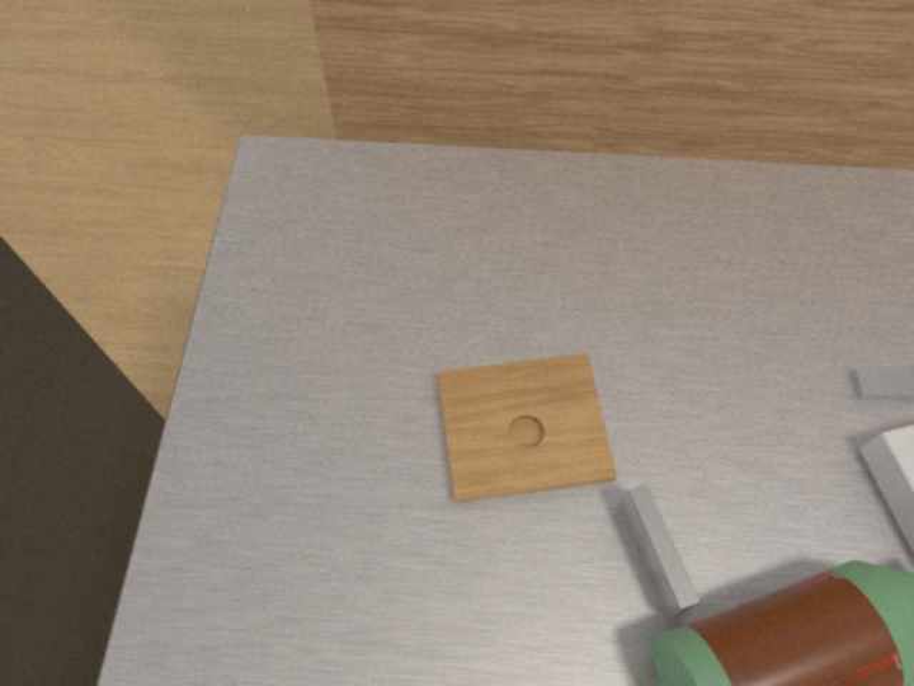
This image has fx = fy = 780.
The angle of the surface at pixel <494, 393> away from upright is 90 degrees.
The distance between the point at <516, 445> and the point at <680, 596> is 12.4 cm.
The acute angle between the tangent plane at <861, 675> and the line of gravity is 60 degrees.
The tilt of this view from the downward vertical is 28 degrees.
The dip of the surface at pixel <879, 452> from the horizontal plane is 90 degrees.
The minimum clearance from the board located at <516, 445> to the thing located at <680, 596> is 1.4 cm.
